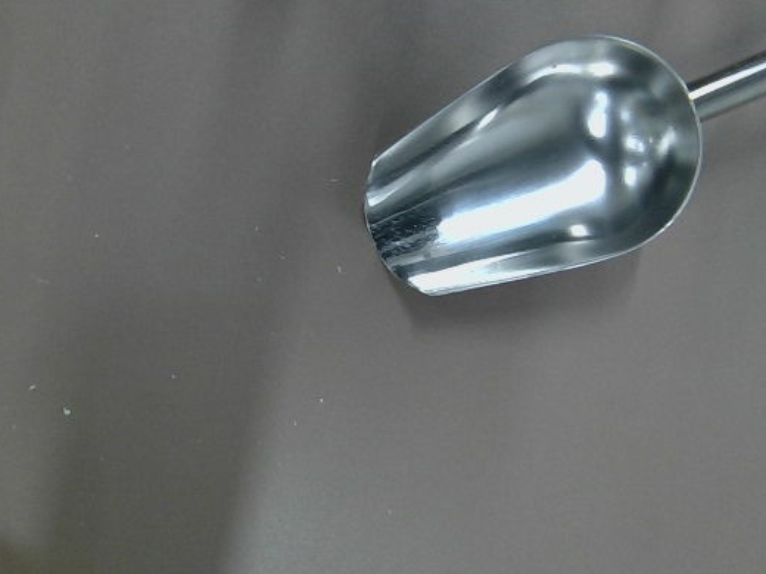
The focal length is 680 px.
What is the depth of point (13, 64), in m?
0.323
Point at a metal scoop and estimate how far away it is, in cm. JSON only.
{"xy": [539, 168], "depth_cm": 30.5}
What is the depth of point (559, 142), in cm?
30.3
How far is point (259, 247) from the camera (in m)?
0.324
